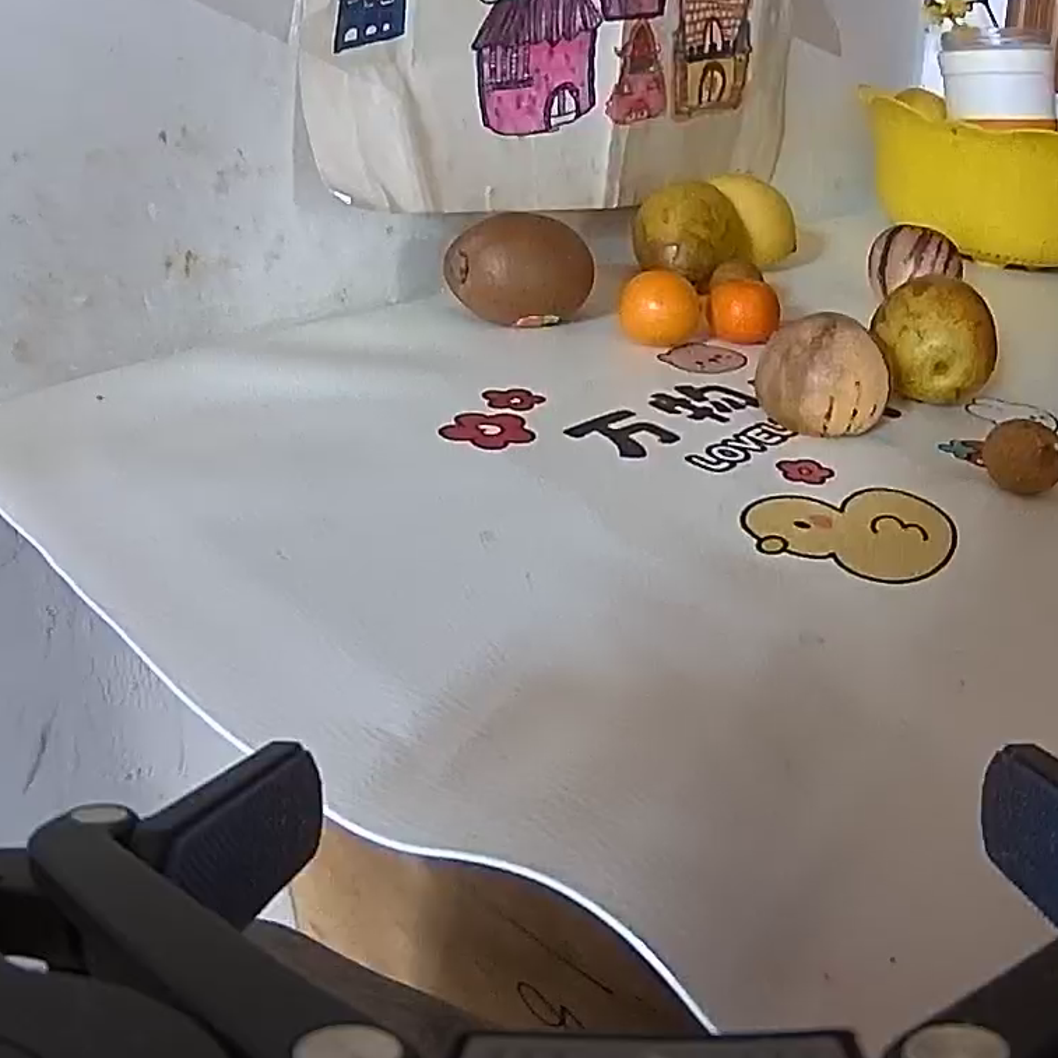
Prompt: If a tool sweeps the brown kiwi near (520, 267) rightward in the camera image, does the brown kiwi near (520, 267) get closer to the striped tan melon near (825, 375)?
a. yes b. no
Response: a. yes

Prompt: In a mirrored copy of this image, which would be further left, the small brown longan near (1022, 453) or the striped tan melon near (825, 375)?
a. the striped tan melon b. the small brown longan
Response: b. the small brown longan

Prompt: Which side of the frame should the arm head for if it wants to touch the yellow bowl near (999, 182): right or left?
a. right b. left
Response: a. right

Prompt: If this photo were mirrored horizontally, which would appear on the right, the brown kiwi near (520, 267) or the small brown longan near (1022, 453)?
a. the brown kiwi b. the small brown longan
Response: a. the brown kiwi

